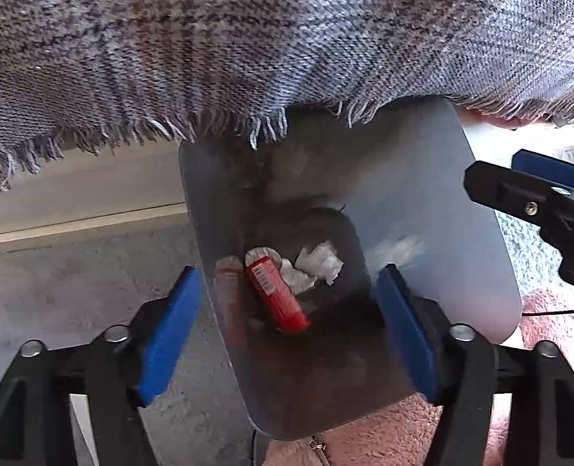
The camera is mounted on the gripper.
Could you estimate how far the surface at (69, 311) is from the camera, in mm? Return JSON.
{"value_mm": 340}
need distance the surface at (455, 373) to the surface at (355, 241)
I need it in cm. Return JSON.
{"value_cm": 11}
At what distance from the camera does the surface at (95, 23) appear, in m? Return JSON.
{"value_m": 0.07}
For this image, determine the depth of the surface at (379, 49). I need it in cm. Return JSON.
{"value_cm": 12}
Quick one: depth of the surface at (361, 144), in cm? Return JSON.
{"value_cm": 19}
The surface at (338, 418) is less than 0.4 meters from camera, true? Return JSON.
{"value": true}
